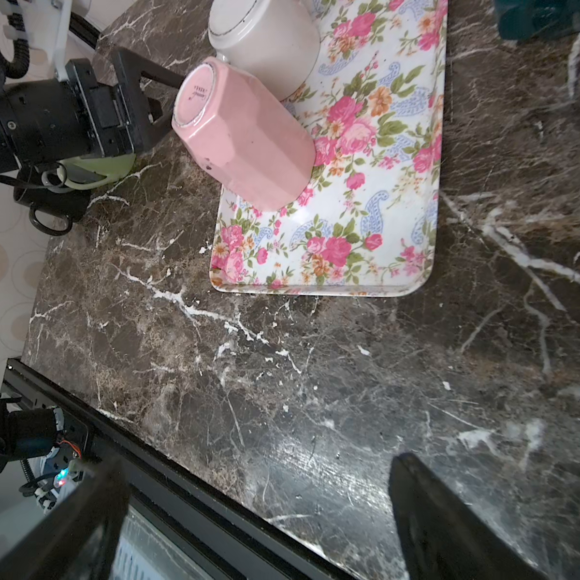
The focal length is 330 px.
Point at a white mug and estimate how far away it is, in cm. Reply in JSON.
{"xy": [262, 33], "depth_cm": 28.2}
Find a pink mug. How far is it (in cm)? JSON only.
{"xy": [242, 136], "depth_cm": 25.2}
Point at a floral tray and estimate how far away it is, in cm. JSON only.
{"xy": [349, 240], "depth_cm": 26.7}
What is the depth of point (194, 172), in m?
0.42
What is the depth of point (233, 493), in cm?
29.3
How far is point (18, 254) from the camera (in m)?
0.70
